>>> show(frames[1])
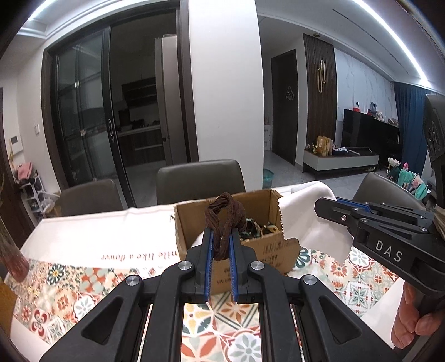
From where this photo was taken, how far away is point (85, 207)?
Estimated at 60.2 centimetres.
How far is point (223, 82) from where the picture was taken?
About 116.0 centimetres.
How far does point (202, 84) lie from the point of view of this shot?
114.2 centimetres, roughly.
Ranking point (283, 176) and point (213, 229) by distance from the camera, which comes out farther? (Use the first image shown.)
Point (283, 176), by depth.
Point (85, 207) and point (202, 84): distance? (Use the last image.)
Estimated: 115.0 centimetres.
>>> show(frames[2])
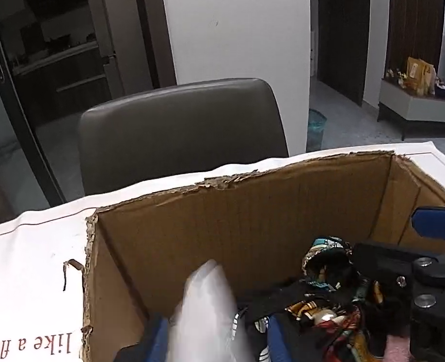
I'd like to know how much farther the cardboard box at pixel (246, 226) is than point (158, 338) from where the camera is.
Roughly 11.5 centimetres.
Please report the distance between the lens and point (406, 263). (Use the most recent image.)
I'd say 9.9 centimetres.
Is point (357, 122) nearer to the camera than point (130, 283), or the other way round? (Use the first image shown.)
Point (130, 283) sits closer.
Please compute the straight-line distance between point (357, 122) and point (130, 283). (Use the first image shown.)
Roughly 346.0 centimetres.
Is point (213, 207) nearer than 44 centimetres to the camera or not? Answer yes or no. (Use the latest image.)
Yes
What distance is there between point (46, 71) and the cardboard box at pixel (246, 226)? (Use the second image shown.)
They're about 330.2 centimetres apart.
